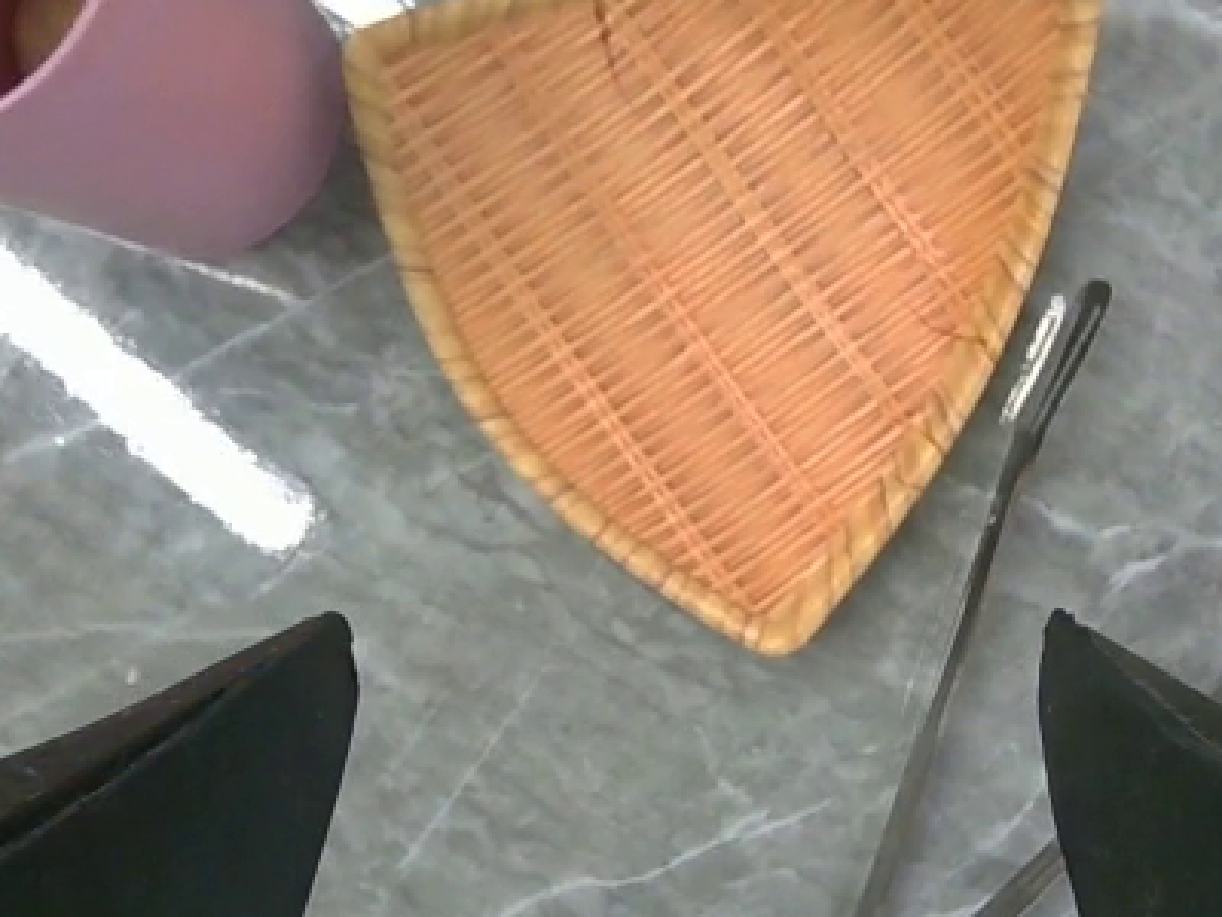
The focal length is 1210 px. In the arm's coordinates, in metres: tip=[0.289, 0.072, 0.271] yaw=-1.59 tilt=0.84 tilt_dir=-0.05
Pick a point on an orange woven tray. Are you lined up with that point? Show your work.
Orange woven tray: pixel (719, 197)
Going straight down, the gripper lands at: (698, 526)
Gap right in the image ≈ 0.008 m
Gap up in the image ≈ 0.108 m
Image right, in the arm's axes = (cos(yaw), sin(yaw)) = (cos(-1.59), sin(-1.59)) = (-0.019, -1.000)
Image up, in the arm's axes = (-sin(yaw), cos(yaw)) = (1.000, -0.019)
Move = gap right * image right + gap up * image up = 0.008 * (-0.019, -1.000) + 0.108 * (1.000, -0.019) = (0.108, -0.010) m
New position = tip + move = (0.289, 0.072) + (0.108, -0.010) = (0.397, 0.062) m
Distance to move = sqrt(0.108^2 + (-0.010)^2) = 0.108 m
Lined up (within 0.02 m)? 0.108 >= 0.02, so no
